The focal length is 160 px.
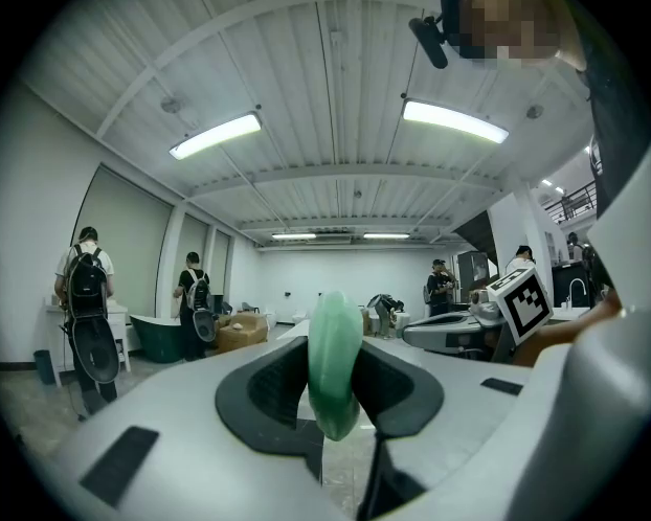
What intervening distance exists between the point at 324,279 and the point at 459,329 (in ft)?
15.864

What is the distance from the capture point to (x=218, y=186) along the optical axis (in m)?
2.235

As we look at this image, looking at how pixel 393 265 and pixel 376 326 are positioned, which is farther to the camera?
pixel 393 265

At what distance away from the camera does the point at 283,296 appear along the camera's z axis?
16.360 ft

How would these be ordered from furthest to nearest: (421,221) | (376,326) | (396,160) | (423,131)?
(376,326) → (421,221) → (396,160) → (423,131)

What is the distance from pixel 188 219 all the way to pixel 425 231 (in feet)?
19.678

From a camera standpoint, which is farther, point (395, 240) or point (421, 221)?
point (395, 240)

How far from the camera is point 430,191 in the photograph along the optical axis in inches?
96.92

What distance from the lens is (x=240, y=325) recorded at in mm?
2450

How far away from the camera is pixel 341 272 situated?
4.946m

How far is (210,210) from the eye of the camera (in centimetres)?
291.2

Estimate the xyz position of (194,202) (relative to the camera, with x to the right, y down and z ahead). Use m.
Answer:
(-2.585, -1.146, 2.472)

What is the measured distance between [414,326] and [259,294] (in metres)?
5.551

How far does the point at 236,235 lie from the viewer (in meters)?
4.039

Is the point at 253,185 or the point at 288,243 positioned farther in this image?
the point at 288,243

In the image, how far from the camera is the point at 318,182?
248.5 cm

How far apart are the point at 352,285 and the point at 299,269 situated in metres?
1.752

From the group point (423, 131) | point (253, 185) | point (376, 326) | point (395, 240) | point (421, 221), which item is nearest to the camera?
point (423, 131)

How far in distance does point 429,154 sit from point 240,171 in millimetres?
2560

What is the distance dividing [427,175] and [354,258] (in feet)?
11.057

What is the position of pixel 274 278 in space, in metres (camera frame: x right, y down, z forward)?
(-1.696, 0.613, 5.111)

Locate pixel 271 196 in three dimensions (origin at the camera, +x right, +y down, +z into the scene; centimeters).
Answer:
(-104.8, -125.5, 285.7)

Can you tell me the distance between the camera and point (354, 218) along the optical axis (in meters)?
3.672
